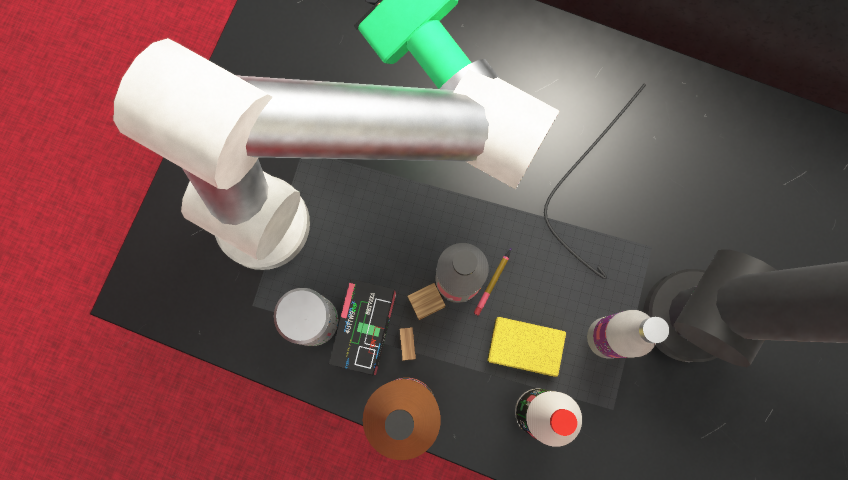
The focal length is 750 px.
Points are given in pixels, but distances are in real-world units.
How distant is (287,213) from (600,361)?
0.49 m

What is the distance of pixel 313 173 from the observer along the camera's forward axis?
1.13 metres

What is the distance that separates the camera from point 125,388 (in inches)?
74.46

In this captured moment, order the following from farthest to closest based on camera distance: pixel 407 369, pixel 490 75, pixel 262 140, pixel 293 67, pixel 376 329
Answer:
pixel 293 67
pixel 407 369
pixel 376 329
pixel 490 75
pixel 262 140

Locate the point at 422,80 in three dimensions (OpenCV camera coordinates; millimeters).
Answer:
(-2, -246, 1158)

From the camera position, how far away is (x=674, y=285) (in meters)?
1.07

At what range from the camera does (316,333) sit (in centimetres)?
98.4

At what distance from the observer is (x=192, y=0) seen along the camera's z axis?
2.07m

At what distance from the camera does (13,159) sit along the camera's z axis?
199.1 cm

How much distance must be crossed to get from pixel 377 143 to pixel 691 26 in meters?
0.72

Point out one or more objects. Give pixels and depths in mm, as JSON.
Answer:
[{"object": "can", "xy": [305, 317], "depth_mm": 987}, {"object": "sponge", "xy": [526, 346], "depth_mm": 1065}]

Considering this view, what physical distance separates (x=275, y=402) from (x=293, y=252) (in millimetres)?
912

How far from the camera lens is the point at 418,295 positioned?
1070 mm

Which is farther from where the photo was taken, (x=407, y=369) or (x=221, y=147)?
(x=407, y=369)

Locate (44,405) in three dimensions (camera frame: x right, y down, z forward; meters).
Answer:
(-0.952, 0.415, 1.884)

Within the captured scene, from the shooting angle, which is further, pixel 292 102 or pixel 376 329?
pixel 376 329

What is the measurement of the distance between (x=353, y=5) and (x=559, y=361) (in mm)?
630

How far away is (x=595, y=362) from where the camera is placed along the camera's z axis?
1.09 meters
